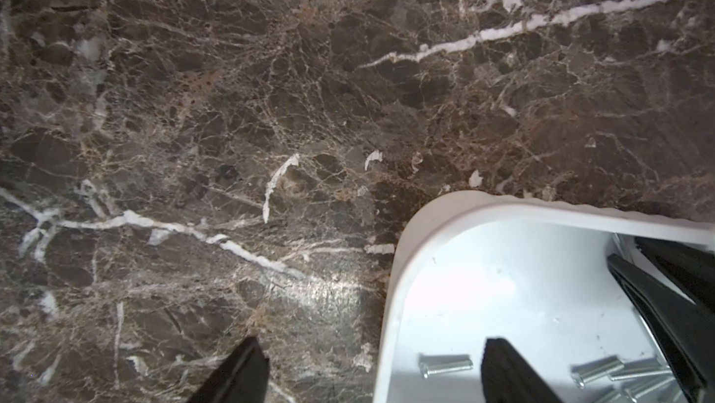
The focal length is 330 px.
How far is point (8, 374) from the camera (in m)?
0.195
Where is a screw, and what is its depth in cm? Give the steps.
Position in the image: (594, 370)
Opposite edges: (572, 379), (617, 358)
Apparent size = √((617 - 572)² + (379 - 358)²) = 50 px
Actual size ≈ 3.3 cm
Distance = focal length × actual size / apparent size = 330 × 3.3 / 50 = 21.8 cm
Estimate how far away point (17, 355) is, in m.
0.193
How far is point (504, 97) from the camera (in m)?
0.187
